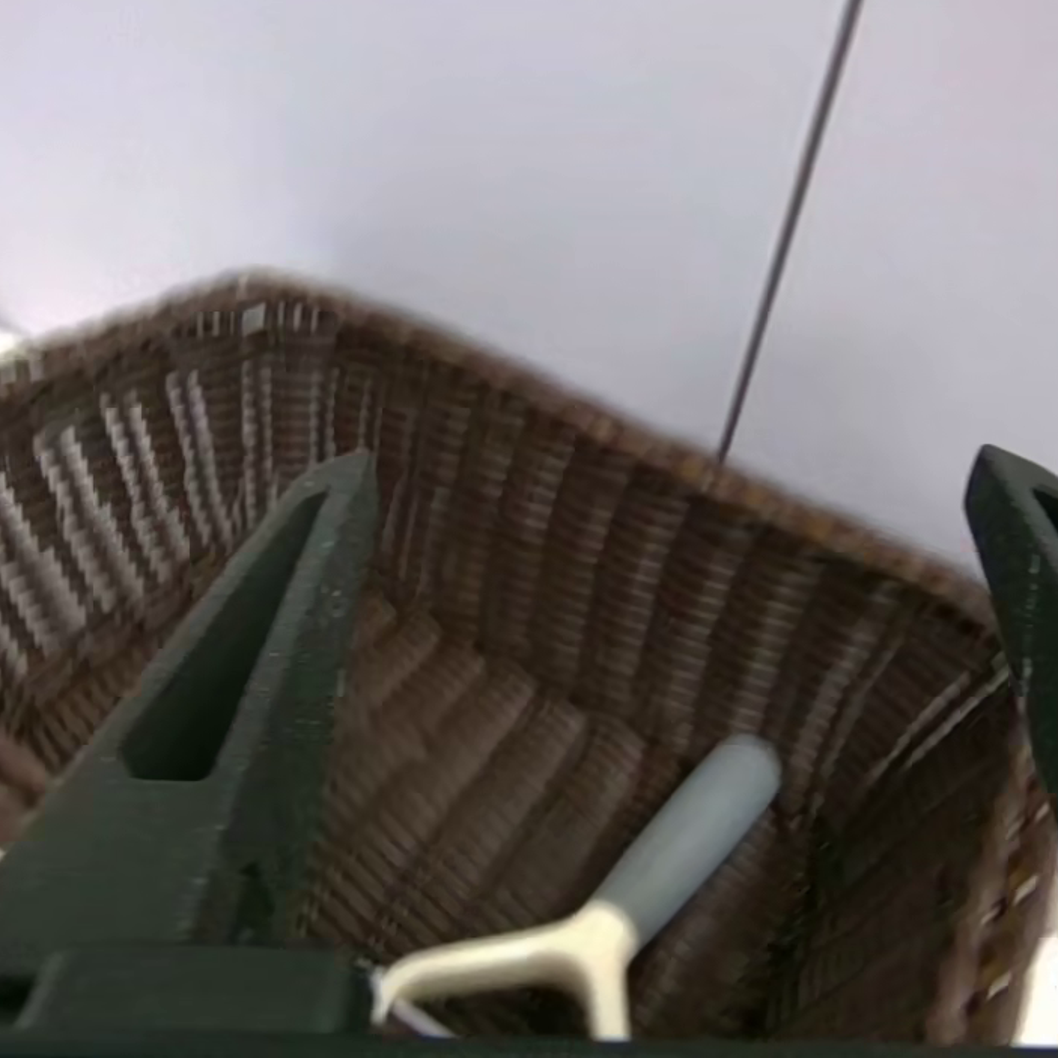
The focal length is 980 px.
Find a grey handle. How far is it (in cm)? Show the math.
Position in the image: (726, 792)
Opposite edges: (662, 809), (724, 860)
Size in pixels = √((724 − 662)² + (860 − 809)²) = 80 px
Physical size ≈ 2.5 cm
Depth = focal length × physical size ÷ size in pixels = 980 × 2.5 ÷ 80 = 30.6 cm
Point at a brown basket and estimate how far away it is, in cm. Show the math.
Position in the image: (625, 611)
Opposite edges: (311, 926), (487, 355)
Size in pixels = √((487 − 311)² + (926 − 355)²) = 598 px
Physical size ≈ 19.0 cm
Depth = focal length × physical size ÷ size in pixels = 980 × 19.0 ÷ 598 = 31.1 cm
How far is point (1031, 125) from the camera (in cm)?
22.5
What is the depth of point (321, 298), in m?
0.364
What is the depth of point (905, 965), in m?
0.214
